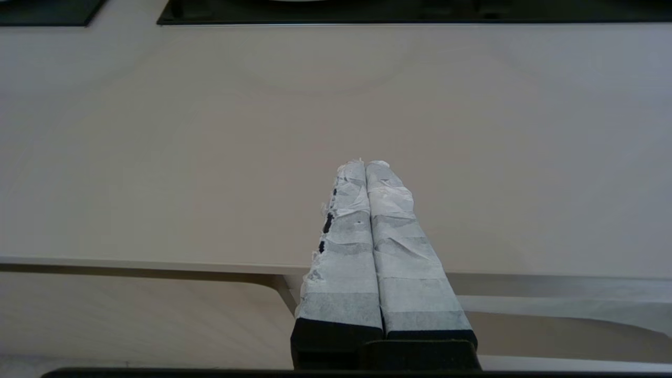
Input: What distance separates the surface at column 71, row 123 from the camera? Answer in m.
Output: The camera is 0.313 m from the surface at column 71, row 123.
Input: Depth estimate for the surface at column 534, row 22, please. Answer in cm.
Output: Somewhere near 37.4 cm.
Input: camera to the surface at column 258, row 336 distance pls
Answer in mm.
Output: Close to 285 mm.
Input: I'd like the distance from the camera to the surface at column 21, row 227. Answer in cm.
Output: I'd estimate 25.4 cm.
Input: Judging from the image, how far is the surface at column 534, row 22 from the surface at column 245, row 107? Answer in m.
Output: Around 0.329 m, point to point.
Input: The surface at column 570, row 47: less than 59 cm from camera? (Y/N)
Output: Y
